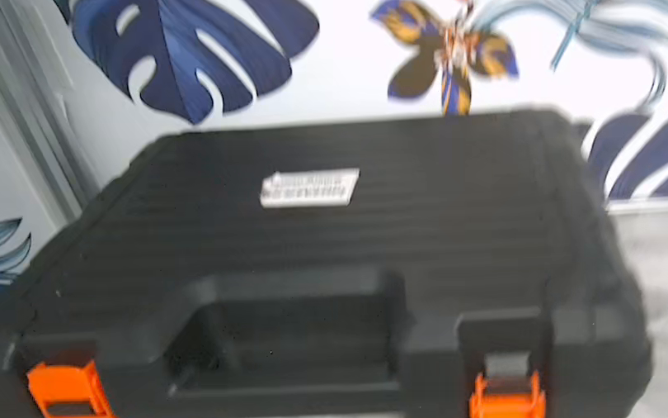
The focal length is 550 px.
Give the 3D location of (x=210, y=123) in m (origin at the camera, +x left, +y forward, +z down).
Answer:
(0.102, 0.543, -0.067)

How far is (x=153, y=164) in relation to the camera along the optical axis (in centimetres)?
47.7

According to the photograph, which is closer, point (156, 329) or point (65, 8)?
point (156, 329)

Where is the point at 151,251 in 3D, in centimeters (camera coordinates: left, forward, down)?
(10.3, 36.0, 2.7)

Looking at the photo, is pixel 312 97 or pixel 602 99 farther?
pixel 312 97

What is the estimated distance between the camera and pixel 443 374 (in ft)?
0.840

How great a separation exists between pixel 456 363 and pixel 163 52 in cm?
38.0

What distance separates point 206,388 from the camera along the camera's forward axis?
11.61 inches

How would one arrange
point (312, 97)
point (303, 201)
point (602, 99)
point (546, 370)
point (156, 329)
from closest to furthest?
point (546, 370)
point (156, 329)
point (303, 201)
point (602, 99)
point (312, 97)

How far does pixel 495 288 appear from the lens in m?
0.266

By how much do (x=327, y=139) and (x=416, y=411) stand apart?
0.242 m

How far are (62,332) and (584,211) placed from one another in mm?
287

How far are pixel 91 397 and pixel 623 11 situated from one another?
436mm

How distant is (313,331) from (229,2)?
28.7 cm

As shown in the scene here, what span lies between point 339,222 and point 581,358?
167 millimetres

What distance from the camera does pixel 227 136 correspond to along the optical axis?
0.501m

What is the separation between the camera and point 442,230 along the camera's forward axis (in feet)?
1.051

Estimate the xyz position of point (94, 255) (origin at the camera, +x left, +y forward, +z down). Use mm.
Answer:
(137, 370, 30)

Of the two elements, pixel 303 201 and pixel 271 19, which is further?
pixel 271 19

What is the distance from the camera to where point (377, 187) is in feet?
1.246

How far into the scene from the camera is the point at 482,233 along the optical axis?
0.310 m

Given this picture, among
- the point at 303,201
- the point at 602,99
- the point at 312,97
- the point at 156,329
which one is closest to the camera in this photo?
the point at 156,329

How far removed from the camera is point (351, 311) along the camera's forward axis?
301 mm
